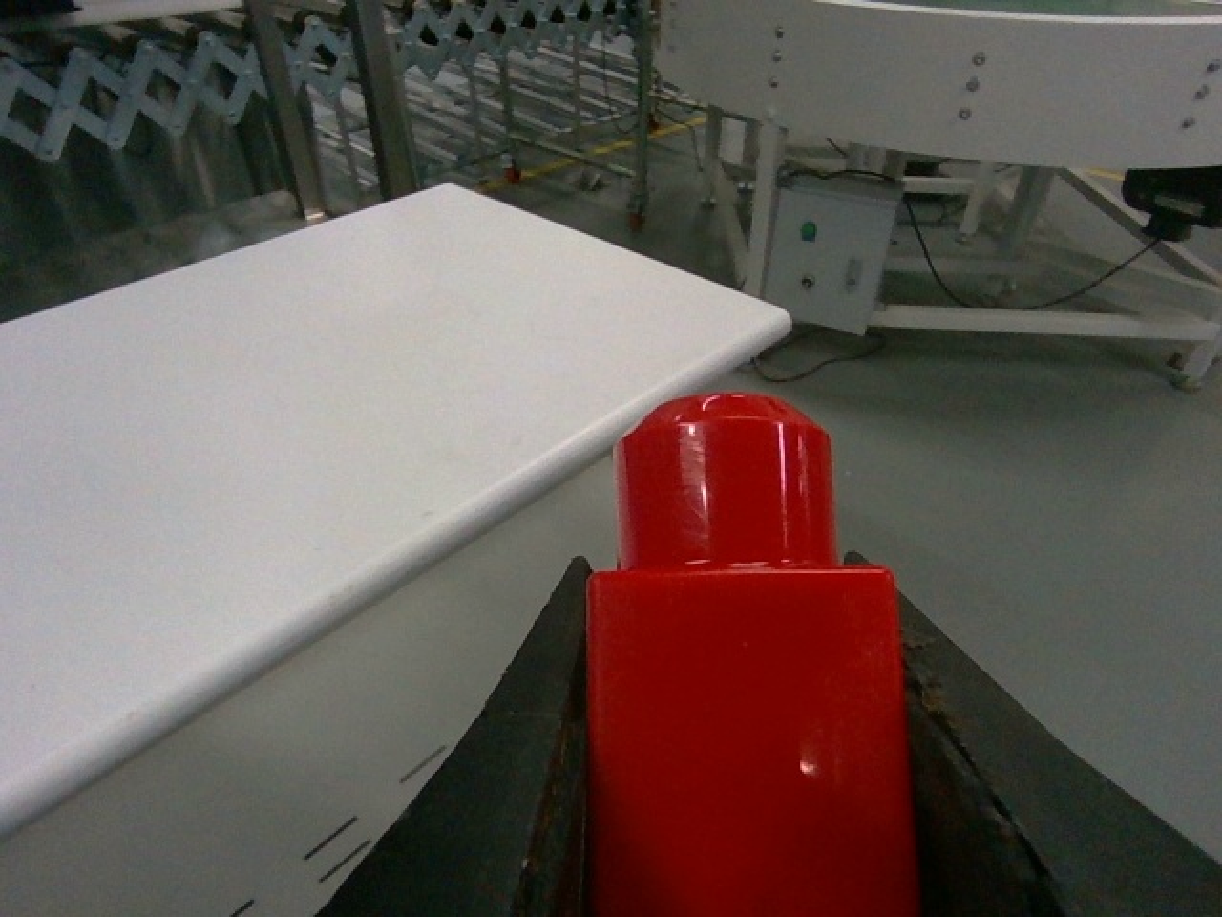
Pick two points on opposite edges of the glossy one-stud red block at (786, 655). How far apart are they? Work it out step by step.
Real size ≈ 3.1 cm
Edges: (587, 655), (902, 655)
Size in pixels = 902 − 587 = 315 px
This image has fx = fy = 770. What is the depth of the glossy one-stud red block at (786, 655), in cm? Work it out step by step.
Depth = focal length × real size ÷ size in pixels = 770 × 3.1 ÷ 315 = 7.6 cm
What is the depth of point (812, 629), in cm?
7.3
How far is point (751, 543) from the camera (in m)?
0.079
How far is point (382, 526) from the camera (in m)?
0.452
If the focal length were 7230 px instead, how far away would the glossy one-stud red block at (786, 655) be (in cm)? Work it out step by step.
Depth = focal length × real size ÷ size in pixels = 7230 × 3.1 ÷ 315 = 71.2 cm
